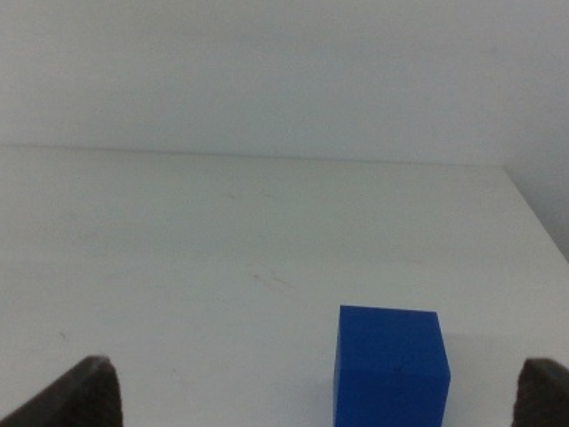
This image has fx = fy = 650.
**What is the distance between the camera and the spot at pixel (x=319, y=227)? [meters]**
0.520 m, roughly.

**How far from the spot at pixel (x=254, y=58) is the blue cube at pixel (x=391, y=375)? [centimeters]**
Around 39.8 cm, point to point.

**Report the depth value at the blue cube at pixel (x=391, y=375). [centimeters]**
Estimated at 28.5 cm.

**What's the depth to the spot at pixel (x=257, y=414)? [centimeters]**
Maybe 33.0 cm.

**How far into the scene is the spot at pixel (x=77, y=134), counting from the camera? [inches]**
Estimated at 25.4 in.

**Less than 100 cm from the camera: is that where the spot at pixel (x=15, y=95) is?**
yes

